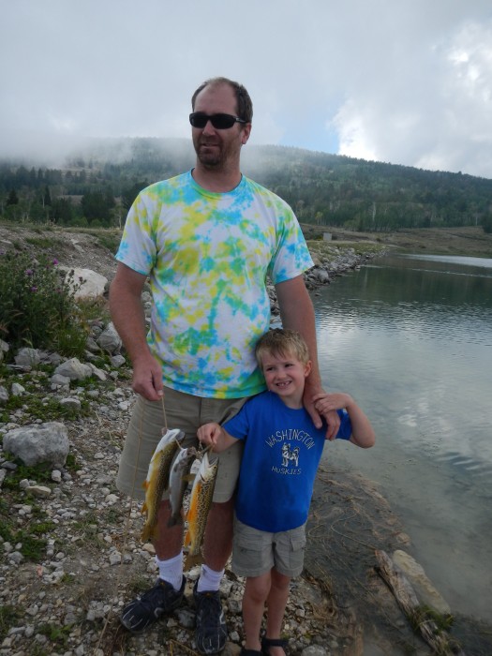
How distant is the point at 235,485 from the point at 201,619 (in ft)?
3.22

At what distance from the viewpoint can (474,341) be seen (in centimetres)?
1448

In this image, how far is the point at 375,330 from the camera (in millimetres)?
15242

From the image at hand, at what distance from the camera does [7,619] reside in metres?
2.71

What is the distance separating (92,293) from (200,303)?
333 inches

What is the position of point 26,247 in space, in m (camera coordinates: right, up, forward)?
(-5.97, 2.18, 12.10)

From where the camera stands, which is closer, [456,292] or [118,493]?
[118,493]

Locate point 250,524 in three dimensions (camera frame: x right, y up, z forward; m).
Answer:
(0.03, -1.18, 2.67)

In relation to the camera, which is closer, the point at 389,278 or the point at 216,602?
the point at 216,602

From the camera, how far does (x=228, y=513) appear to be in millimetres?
2859

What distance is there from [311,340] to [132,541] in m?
2.33

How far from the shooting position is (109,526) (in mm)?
3777

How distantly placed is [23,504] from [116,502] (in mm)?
792

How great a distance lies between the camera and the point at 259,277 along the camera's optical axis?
2625mm

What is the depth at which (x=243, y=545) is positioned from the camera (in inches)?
105

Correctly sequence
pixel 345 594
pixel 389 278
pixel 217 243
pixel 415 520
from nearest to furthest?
pixel 217 243
pixel 345 594
pixel 415 520
pixel 389 278

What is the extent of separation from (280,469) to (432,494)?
4.00 m

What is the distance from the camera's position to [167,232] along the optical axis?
2488 mm

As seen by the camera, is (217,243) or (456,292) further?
(456,292)

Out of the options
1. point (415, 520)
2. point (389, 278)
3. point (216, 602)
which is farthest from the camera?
point (389, 278)

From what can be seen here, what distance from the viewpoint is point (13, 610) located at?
9.07 ft

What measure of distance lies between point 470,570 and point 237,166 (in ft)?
14.3

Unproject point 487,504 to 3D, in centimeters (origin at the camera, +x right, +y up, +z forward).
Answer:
(305, -223, 561)
